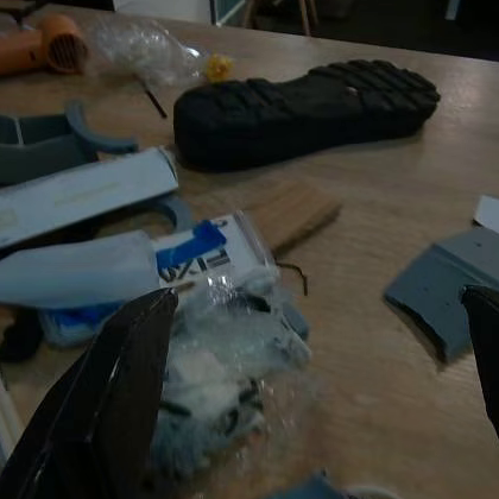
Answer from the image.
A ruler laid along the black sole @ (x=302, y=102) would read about 0.191 m.
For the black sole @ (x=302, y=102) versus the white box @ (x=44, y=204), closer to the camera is the white box.
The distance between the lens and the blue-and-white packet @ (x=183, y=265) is 0.227 m.
